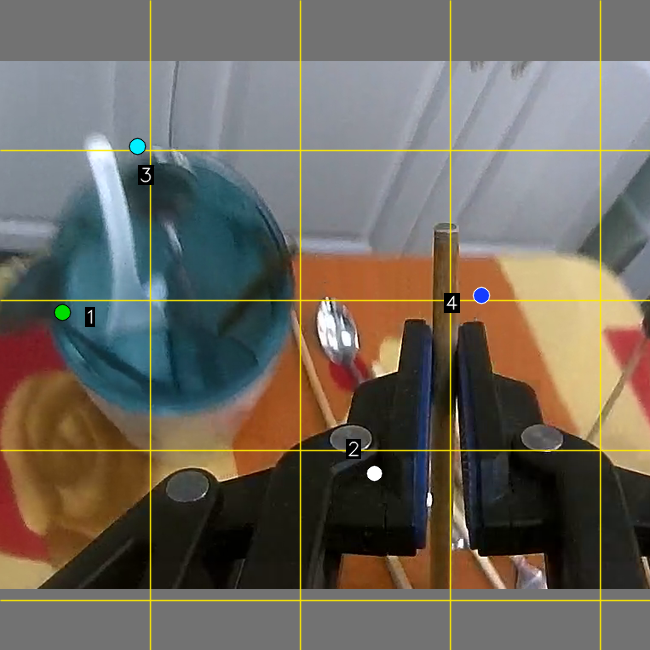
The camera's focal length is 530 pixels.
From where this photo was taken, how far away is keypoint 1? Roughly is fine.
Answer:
9 in or so.
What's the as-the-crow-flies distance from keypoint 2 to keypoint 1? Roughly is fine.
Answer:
About 7 in.
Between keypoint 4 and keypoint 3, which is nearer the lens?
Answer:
Keypoint 4 is the nearer one.
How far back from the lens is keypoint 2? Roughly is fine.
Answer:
3 in or so.
